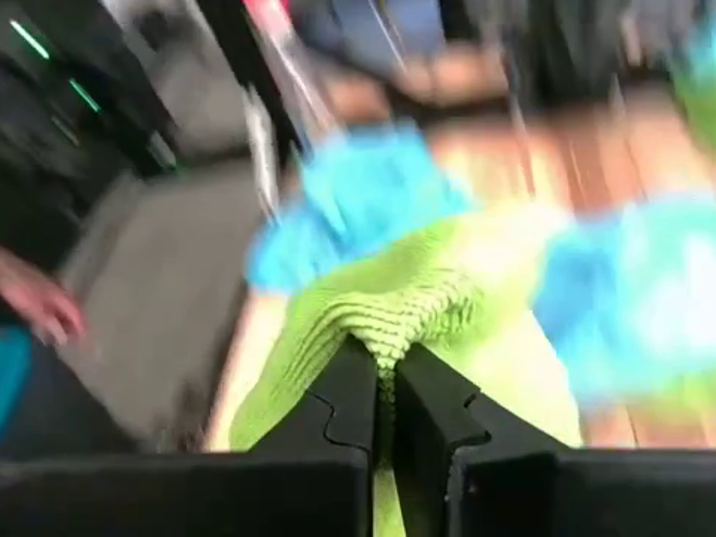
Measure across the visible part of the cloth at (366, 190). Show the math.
Actual size ~ 22.3 cm
Endpoints: (255, 241), (433, 160)
Apparent size = sqrt((433 - 255)**2 + (241 - 160)**2) = 196 px
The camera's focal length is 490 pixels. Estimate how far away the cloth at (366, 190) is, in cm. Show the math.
Depth = focal length * actual size / apparent size = 490 * 22.3 / 196 = 55.8 cm
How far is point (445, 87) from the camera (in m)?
0.701
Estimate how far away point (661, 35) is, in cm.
39.0
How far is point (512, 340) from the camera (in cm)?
12.0
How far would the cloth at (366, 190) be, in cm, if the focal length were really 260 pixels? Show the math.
Depth = focal length * actual size / apparent size = 260 * 22.3 / 196 = 29.6 cm
